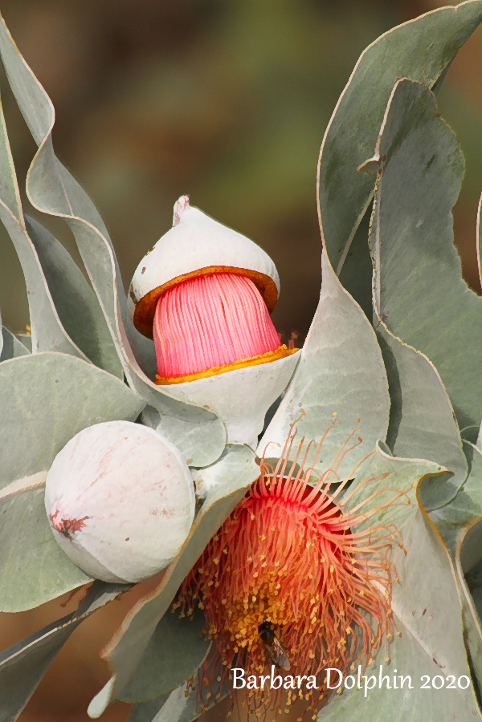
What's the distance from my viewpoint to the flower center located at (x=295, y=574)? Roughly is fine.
28 cm
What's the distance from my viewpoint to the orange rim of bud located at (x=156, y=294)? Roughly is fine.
28 cm
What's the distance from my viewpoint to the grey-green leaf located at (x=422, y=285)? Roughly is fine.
29 cm
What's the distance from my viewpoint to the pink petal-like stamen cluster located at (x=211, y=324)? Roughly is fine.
27 cm
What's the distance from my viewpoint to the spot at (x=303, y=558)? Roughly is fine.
28 cm
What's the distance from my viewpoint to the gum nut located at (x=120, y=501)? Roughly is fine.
24 cm
